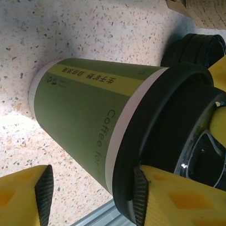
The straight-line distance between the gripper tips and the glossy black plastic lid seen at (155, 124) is 4 cm.
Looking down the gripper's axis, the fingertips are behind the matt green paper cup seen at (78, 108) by 4 cm.
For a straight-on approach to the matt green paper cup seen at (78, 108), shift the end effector 1 cm left and 1 cm up.
